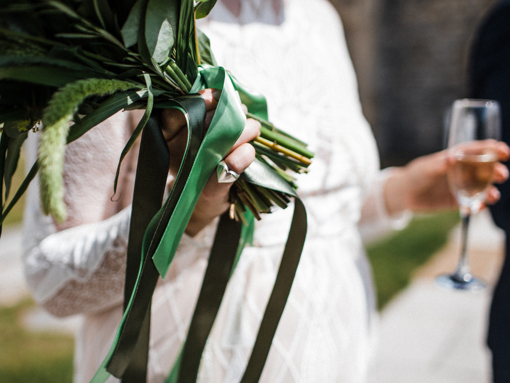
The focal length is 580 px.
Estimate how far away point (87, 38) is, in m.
0.321
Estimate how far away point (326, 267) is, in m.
0.514
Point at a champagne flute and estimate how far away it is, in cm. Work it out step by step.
Location: (470, 174)
Edges: (461, 289), (476, 99)
Span in pixels = √((476 − 461)² + (289 − 99)²) = 191 px
Real span ≈ 19.5 cm
Depth = focal length × real span ÷ span in pixels = 580 × 19.5 ÷ 191 = 59.2 cm
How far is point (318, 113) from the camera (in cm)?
52.5
